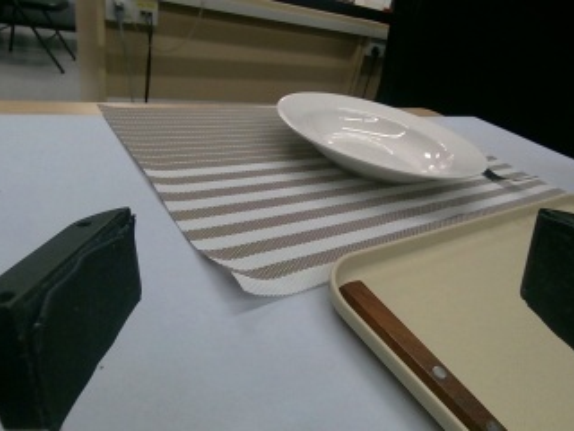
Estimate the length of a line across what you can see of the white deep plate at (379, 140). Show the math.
True size ≈ 19.0 cm
Edges: (279, 112), (480, 172)
Size in pixels = √((480 − 279)² + (172 − 112)²) = 210 px
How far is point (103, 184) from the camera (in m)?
0.264
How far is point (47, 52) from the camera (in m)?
2.927
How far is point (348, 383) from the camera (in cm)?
16.9
